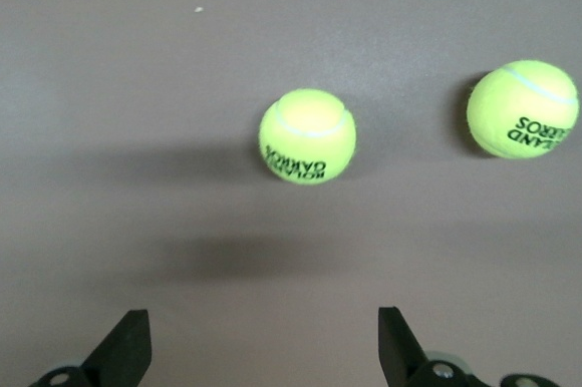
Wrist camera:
Question: Based on the wrist camera, what up or down move of the end effector aligns it with the tennis ball near column 306, row 128? Tell me briefly.
Answer: Just 0.079m up.

Question: How far do I need to slide sideways to line up with the tennis ball near column 306, row 128? Tell me briefly.
Answer: Close to 0.022m to the right.

Question: How far forward must the end effector still travel before its fingertips come level with the tennis ball near column 306, row 128? Tell me briefly.
Answer: Something like 0.098m.

